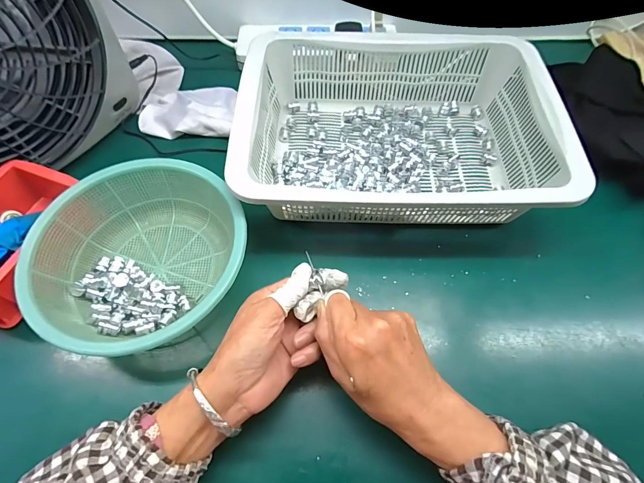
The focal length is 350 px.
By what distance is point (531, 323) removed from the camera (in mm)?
340

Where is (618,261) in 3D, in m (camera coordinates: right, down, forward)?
(0.318, 0.021, 0.374)

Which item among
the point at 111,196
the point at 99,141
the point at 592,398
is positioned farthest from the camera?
the point at 99,141

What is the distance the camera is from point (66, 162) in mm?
427

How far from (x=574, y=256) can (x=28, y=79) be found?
59.4 centimetres

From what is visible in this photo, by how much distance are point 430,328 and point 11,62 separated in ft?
1.539

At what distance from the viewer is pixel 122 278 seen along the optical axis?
34.1 cm

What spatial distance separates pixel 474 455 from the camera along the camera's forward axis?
22.8 centimetres

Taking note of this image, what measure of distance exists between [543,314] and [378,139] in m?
0.269

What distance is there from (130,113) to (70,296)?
26.8 centimetres

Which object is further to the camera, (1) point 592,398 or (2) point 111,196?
(2) point 111,196

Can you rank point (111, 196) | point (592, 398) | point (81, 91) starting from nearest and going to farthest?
point (592, 398), point (111, 196), point (81, 91)

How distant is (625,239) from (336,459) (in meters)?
0.388

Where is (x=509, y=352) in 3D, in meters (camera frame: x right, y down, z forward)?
(0.175, 0.104, 0.326)

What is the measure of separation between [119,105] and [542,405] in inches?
22.49

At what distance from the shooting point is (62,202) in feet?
1.076

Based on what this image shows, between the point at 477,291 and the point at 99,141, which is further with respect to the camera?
the point at 99,141

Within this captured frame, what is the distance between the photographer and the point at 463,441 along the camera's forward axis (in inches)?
9.13

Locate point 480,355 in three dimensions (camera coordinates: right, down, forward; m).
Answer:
(0.147, 0.106, 0.324)

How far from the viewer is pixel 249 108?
35.7cm

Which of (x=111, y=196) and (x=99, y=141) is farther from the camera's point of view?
(x=99, y=141)

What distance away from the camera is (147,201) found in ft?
1.257

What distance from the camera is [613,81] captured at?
461 mm
